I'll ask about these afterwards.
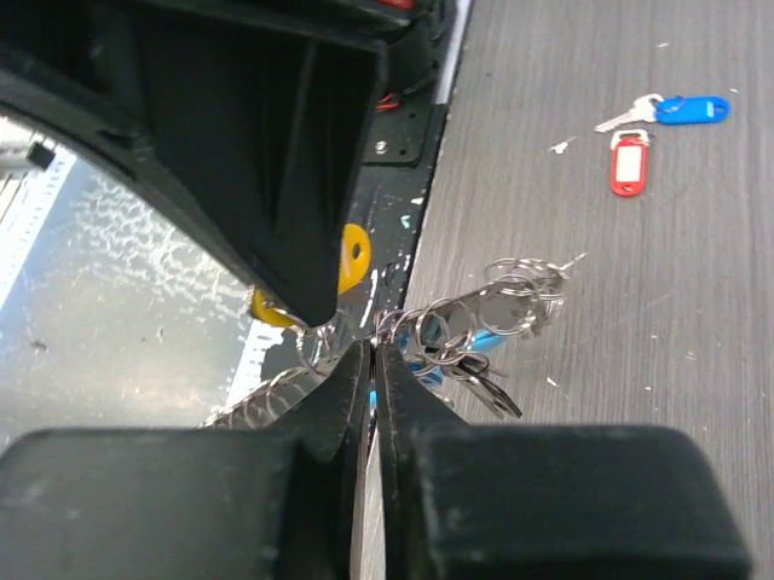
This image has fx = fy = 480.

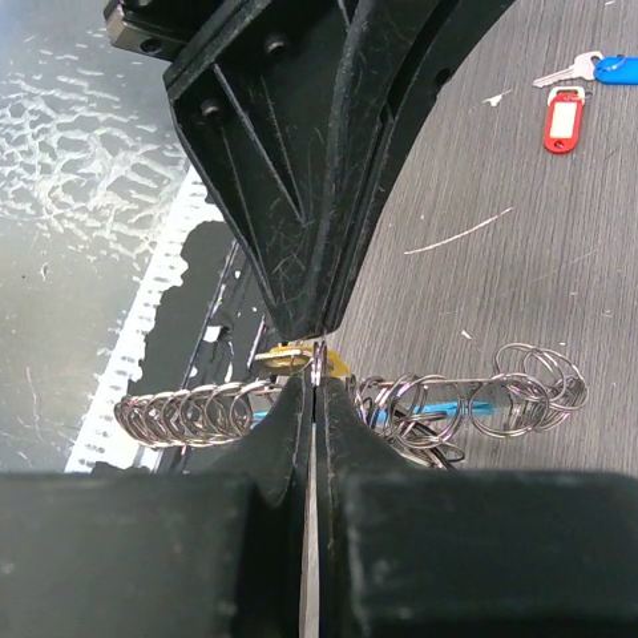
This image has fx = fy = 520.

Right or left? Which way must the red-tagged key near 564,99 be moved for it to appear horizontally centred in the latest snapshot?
left
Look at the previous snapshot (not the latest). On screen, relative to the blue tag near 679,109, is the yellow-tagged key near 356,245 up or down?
down
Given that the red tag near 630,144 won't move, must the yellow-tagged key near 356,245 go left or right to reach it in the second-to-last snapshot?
right
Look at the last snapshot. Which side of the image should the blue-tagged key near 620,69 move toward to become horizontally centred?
left
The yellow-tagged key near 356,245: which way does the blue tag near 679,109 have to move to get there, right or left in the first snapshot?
left
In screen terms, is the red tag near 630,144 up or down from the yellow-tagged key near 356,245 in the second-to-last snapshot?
up
